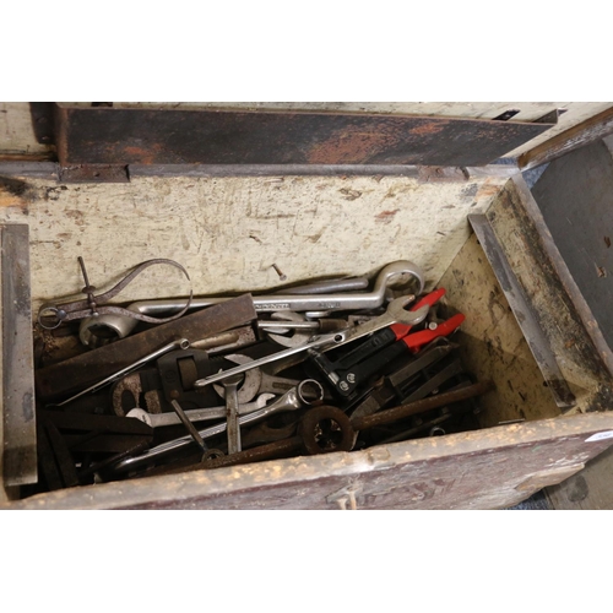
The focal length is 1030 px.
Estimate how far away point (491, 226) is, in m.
1.297
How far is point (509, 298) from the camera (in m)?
1.249
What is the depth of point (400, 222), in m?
1.280
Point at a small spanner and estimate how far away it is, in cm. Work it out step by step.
Pixel: (334, 337)
Edges: (194, 386), (427, 305)
Apparent span = √((427 − 194)² + (386 − 305)²) = 247 px
Actual span ≈ 31.0 cm
Depth = focal length × actual span / apparent span = 1030 × 31.0 / 247 = 129.3 cm
